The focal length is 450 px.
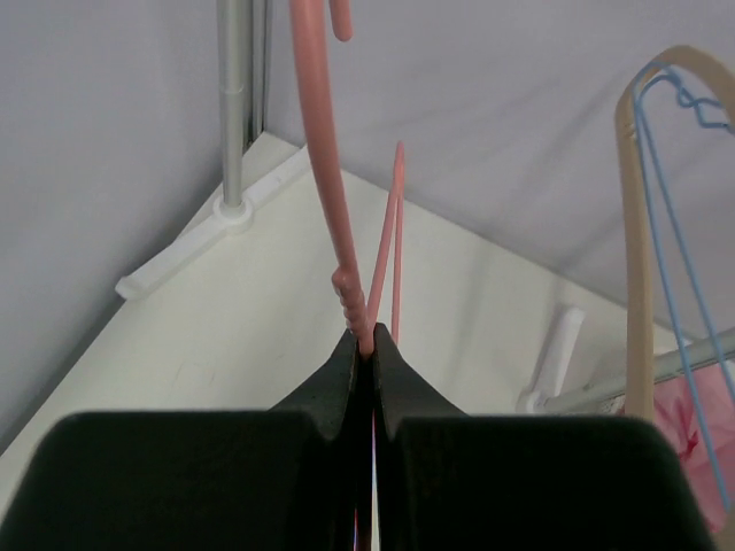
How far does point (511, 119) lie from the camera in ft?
1.872

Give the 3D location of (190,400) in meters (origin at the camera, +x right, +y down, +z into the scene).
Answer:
(-0.217, 0.145, 0.534)

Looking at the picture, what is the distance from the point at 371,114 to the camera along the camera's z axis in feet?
2.125

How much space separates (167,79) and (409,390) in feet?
1.694

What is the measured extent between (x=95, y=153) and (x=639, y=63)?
557mm

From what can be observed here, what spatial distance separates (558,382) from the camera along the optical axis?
0.636 meters

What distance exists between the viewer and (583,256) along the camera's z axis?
71.5cm

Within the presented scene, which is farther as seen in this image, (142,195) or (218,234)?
(218,234)

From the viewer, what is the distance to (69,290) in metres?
0.488

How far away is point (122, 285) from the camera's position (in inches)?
21.71

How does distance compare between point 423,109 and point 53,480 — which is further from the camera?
point 423,109

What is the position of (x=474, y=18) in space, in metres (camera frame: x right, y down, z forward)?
(0.114, -0.287, 0.490)

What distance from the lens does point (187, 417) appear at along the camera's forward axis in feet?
0.114

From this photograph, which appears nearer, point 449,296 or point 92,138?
point 92,138

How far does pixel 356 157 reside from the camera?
2.392 ft

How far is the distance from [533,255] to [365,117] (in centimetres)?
35.7

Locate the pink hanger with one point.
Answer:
(329,184)

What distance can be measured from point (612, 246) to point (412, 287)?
309mm
